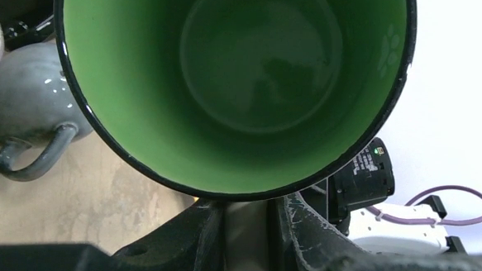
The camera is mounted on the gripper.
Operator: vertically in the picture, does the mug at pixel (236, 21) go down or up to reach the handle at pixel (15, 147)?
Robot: Down.
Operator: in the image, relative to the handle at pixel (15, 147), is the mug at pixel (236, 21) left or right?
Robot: Right.
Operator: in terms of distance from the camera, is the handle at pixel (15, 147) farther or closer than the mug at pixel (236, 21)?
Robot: Farther.
